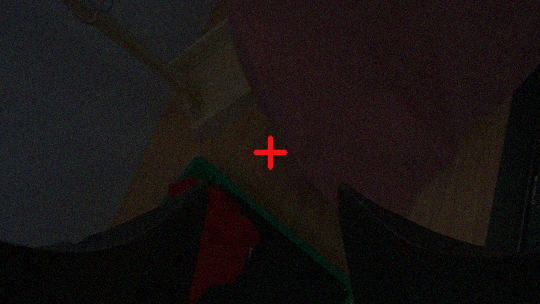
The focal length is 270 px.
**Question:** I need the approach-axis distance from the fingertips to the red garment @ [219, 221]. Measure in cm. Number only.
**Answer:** 13.7

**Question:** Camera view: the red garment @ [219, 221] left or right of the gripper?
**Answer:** left

